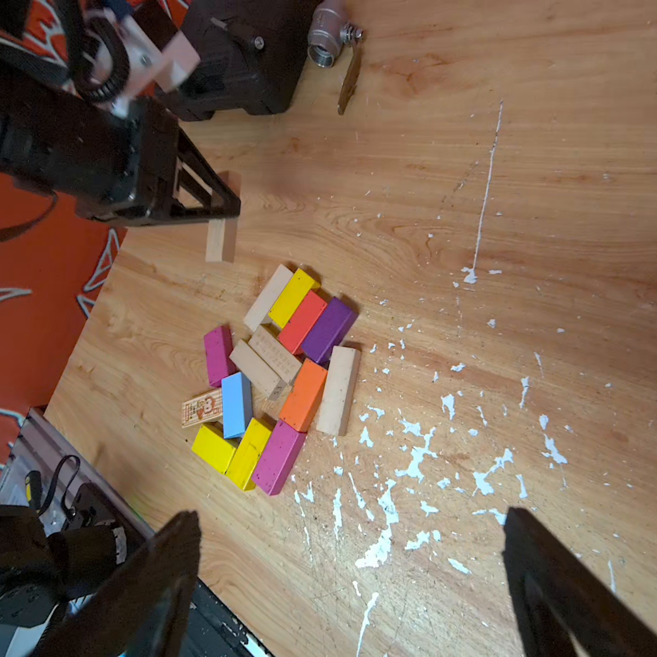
If I wanted my jaws lined up with the orange block seen at (304, 400), how far would I slide sideways (millimeters)? Answer in a sentence. It's 50 mm to the left.
From the TCP, which is closer: the blue block seen at (238, 411) or the plain wooden block seen at (340, 384)? Tell me briefly. the plain wooden block
How far should I advance the hand so its fingertips are level with the orange block seen at (304, 400) (millimeters)? Tell me briefly. 222 mm or so.
